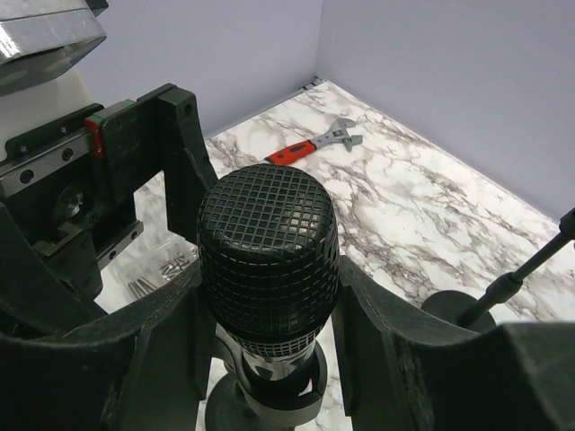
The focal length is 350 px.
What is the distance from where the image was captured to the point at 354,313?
0.091 metres

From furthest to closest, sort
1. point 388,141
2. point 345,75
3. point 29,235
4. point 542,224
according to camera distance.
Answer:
1. point 345,75
2. point 388,141
3. point 542,224
4. point 29,235

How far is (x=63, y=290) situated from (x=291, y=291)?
0.324ft

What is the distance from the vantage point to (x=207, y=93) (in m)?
0.709

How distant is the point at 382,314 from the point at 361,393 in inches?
0.77

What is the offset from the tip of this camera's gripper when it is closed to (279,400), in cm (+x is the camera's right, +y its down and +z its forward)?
(0.1, 7.2, 2.8)

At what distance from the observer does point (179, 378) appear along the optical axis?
87 millimetres

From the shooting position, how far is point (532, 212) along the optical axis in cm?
65.6

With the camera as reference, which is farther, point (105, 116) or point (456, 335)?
point (105, 116)

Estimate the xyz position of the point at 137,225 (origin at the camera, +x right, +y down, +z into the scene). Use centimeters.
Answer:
(-10.0, 0.6, 22.9)

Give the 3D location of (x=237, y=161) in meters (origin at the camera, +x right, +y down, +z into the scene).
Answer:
(-0.102, -0.110, 0.688)

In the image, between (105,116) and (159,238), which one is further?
(159,238)

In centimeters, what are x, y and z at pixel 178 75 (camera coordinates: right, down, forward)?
(-20.3, -25.7, 63.8)

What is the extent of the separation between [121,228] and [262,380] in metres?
0.130

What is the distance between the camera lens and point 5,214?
0.115 meters

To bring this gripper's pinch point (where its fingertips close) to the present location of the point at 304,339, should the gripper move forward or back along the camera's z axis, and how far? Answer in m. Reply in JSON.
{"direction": "back", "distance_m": 0.038}

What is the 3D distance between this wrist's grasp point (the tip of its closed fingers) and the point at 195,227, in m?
0.102

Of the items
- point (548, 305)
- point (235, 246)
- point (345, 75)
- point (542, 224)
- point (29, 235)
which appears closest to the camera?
point (235, 246)

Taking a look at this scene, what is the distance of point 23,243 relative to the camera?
0.399ft

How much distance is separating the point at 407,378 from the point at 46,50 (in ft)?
0.434

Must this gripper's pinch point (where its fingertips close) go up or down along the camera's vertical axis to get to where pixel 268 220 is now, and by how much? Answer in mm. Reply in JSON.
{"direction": "up", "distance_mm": 19}

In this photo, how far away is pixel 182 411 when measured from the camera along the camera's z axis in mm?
89

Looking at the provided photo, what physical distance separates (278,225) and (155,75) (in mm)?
617

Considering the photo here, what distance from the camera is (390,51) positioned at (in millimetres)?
729

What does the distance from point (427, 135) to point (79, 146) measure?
744 mm

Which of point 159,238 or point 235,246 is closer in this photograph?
point 235,246

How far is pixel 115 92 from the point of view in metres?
0.572
